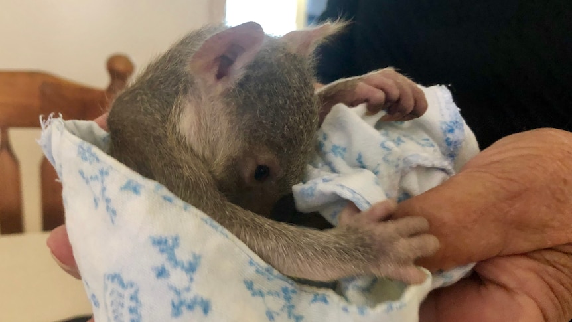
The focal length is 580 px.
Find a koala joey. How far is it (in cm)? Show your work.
Pixel: (256, 149)
Endpoints: (152, 62), (415, 282)
Size in the image = sqrt((415 - 152)**2 + (282 - 62)**2) = 343 px
True size ~ 12.0 cm
Depth = focal length * true size / size in the image = 580 * 12.0 / 343 = 20.3 cm
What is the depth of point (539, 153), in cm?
17.5
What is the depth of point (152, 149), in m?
0.18
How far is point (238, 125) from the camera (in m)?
0.21
